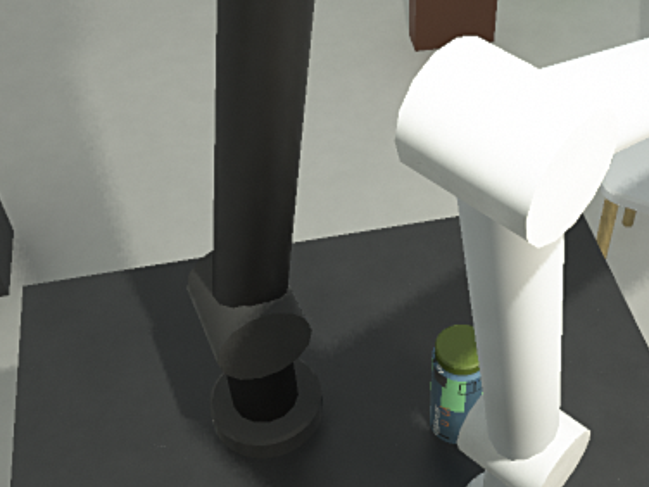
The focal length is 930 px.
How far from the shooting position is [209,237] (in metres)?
2.238

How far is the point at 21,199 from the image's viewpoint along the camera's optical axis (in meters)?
2.359

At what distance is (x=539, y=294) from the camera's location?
1.903ft

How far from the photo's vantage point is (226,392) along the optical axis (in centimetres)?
107.8

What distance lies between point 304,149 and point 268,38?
1728 mm

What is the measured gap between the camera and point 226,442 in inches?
41.73

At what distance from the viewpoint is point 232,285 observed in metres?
0.888

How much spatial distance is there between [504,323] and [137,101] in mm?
2117

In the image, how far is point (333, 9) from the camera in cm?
284.6

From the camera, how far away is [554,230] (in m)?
0.498

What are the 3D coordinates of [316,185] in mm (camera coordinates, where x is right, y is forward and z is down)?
(-17, 2334, -143)

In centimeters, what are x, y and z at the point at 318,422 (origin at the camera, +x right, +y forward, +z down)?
(-0.5, 107.3, 20.1)

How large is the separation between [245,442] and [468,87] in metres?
0.652
